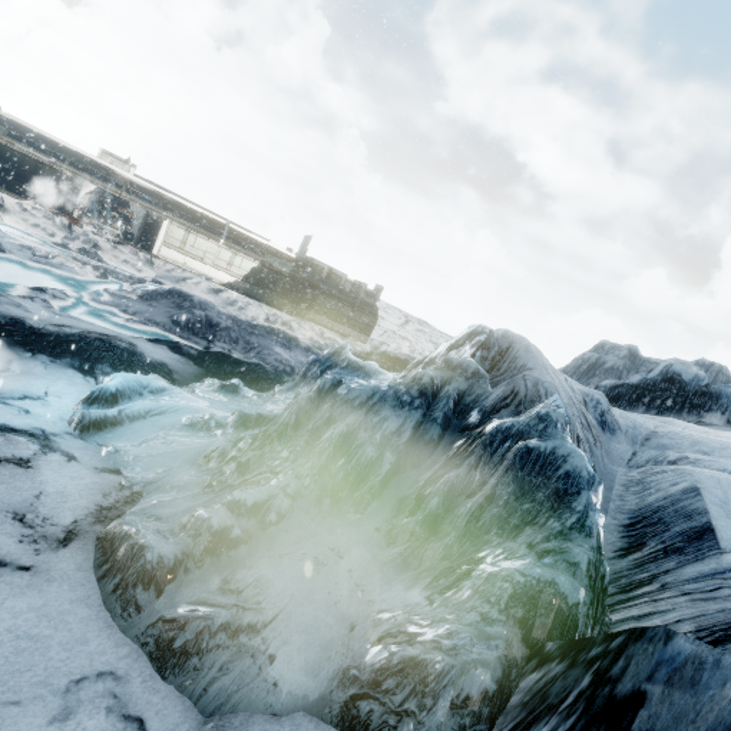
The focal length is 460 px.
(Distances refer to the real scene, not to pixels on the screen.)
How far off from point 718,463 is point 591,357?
116 feet

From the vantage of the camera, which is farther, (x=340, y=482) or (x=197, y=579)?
(x=340, y=482)

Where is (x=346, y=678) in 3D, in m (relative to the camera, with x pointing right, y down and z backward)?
(-0.19, 3.11, -4.41)

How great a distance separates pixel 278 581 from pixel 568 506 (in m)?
3.42

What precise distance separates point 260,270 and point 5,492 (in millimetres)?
32342

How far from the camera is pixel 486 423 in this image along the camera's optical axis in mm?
6402

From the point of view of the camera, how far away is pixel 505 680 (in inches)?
163

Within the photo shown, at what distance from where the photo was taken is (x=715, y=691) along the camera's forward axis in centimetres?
317

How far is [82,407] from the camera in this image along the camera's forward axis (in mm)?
9375

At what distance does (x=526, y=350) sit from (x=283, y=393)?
5930 mm

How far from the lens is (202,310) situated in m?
21.4

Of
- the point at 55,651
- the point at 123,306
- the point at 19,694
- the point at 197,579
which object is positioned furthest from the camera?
the point at 123,306

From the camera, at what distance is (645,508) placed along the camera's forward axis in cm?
714

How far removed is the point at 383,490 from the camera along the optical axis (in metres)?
6.37

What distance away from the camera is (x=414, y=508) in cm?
605

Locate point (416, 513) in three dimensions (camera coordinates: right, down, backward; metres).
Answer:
(0.67, 1.95, -5.90)

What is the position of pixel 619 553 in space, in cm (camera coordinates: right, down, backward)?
(358, 267, -631)

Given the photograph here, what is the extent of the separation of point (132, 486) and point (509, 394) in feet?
20.0

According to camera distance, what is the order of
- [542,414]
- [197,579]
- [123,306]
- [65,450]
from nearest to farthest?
[197,579]
[542,414]
[65,450]
[123,306]

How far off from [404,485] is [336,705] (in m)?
2.84

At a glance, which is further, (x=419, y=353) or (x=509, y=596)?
(x=419, y=353)

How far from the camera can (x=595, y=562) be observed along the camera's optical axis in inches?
184

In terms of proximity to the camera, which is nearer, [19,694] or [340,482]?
[19,694]
